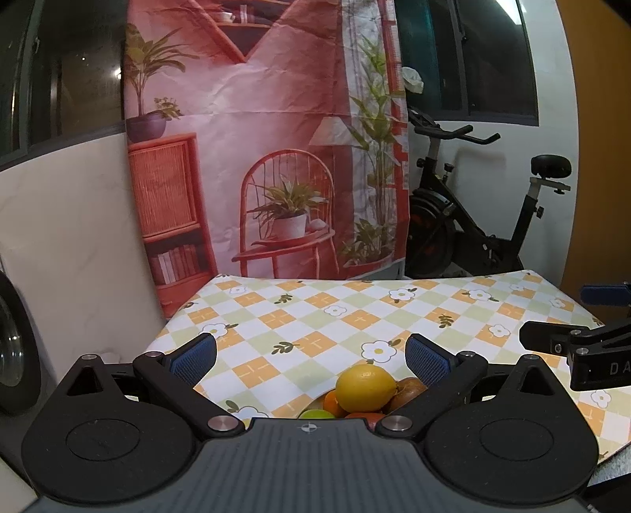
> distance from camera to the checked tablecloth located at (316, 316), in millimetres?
Maybe 559 mm.
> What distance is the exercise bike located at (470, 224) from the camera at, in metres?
I'd estimate 1.284 m.
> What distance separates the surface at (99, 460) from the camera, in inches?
Somewhere near 1.5 in.
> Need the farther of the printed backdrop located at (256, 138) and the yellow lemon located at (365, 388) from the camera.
The printed backdrop is more distant.
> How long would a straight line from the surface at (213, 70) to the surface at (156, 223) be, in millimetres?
About 524 mm.
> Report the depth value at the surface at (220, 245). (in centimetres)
Roughly 95.1 cm.
